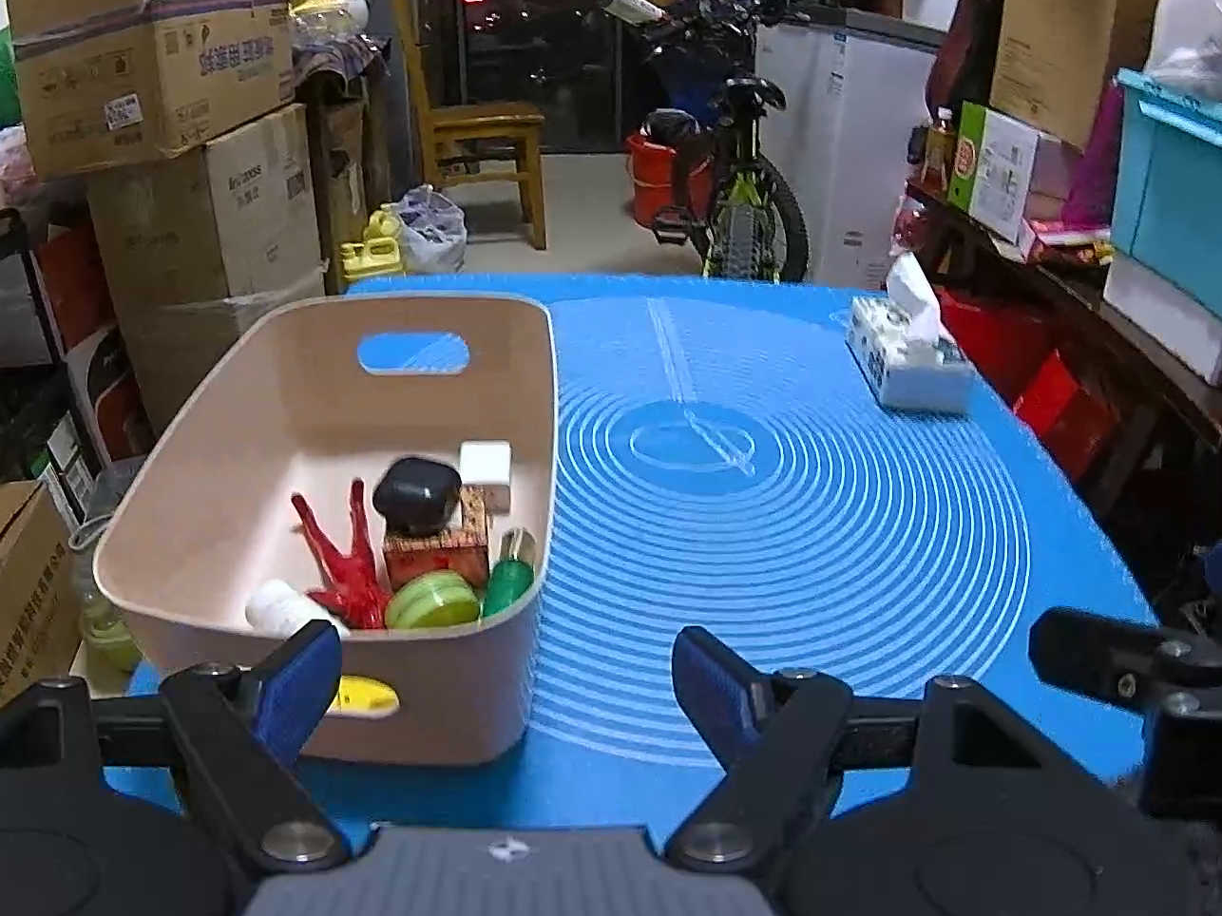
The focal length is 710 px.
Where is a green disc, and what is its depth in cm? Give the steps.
Position in the image: (434, 604)
Endpoints: (389, 603), (477, 595)
Size in pixels = sqrt((477 - 389)**2 + (603 - 595)**2) = 88 px
Real size ~ 4.3 cm
Depth = focal length * real size / size in pixels = 710 * 4.3 / 88 = 34.7 cm
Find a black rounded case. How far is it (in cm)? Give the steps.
Position in the image: (420, 495)
Endpoints: (372, 498), (460, 496)
Size in pixels = sqrt((460 - 372)**2 + (498 - 496)**2) = 88 px
Real size ~ 4.9 cm
Depth = focal length * real size / size in pixels = 710 * 4.9 / 88 = 39.5 cm
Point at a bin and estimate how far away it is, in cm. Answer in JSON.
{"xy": [415, 716], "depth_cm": 27.7}
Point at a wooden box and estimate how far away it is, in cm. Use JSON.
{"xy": [439, 555], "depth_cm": 38.2}
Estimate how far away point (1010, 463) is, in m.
0.490
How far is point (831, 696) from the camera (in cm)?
9.0
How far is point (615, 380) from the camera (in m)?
0.605
